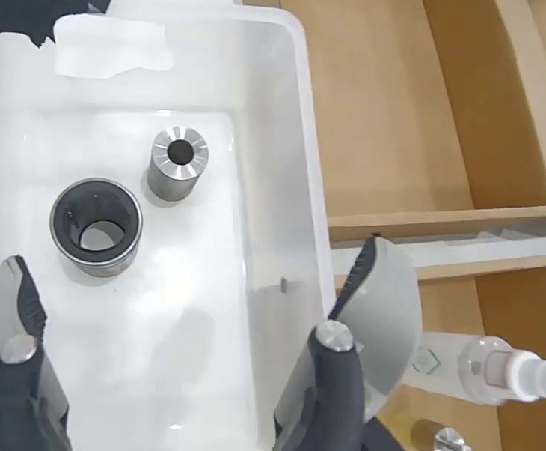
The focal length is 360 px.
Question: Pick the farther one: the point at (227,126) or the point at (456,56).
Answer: I'd go with the point at (456,56).

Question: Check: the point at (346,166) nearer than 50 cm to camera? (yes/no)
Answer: yes

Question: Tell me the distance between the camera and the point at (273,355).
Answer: I'd say 25.1 cm.

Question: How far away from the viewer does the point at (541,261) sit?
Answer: The depth is 29.5 cm.

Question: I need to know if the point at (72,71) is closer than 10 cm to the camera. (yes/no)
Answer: no

